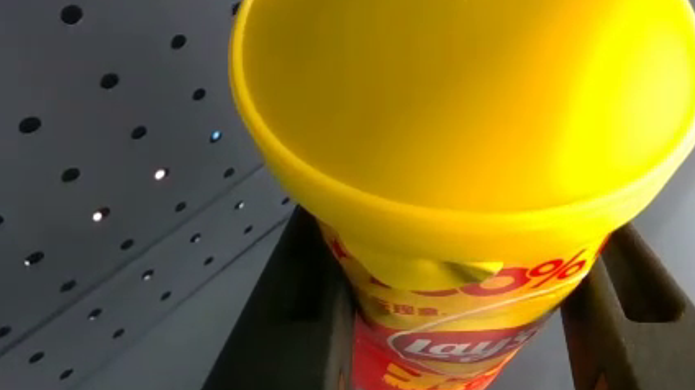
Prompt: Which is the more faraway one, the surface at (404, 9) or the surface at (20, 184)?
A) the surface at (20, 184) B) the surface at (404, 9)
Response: A

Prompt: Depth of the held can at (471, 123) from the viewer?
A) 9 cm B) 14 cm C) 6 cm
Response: C

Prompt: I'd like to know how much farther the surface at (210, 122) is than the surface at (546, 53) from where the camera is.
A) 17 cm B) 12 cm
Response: A

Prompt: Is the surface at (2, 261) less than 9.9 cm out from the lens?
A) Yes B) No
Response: B

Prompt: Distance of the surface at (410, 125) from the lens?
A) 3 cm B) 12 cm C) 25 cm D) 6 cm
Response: D

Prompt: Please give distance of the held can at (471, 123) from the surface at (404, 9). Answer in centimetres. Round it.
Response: 2 cm

